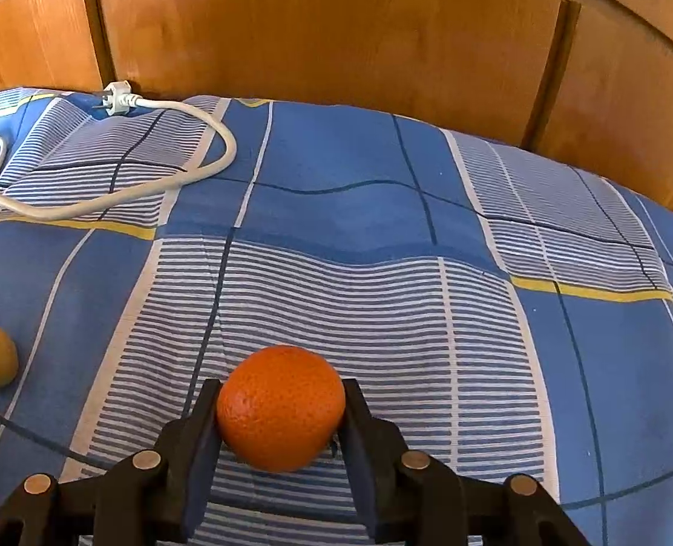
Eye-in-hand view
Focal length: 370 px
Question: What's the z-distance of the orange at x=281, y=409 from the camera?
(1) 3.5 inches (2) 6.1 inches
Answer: 1

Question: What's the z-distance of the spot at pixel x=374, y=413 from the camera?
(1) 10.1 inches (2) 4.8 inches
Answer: 2

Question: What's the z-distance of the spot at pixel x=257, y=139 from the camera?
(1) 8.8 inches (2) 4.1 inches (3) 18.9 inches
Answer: 1

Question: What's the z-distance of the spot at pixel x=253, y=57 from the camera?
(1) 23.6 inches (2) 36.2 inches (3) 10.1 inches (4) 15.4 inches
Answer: 3

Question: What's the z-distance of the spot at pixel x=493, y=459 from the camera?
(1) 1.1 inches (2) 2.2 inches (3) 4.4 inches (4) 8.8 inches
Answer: 3

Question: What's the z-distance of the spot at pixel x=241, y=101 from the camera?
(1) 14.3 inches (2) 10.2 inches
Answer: 2

